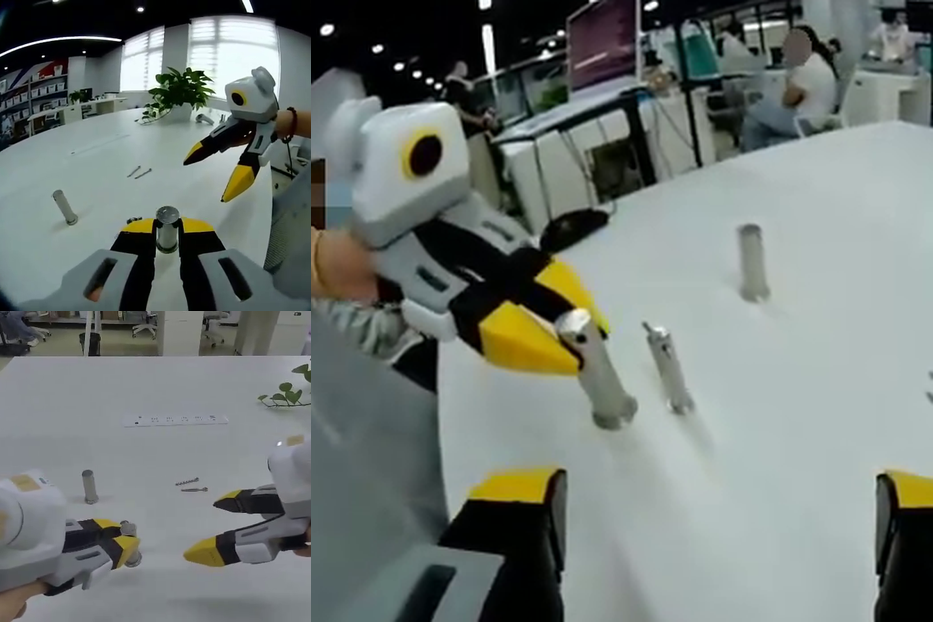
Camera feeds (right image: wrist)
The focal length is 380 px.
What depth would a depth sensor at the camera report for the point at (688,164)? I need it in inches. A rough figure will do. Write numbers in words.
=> Eighty-two inches.
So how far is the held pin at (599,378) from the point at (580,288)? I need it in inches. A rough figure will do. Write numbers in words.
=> Two inches.
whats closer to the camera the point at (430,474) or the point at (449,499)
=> The point at (449,499).
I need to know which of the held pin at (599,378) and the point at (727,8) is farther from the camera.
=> The point at (727,8).
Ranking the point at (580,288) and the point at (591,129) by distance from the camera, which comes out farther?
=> The point at (591,129).
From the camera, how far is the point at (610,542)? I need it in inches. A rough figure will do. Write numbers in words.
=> Seven inches.
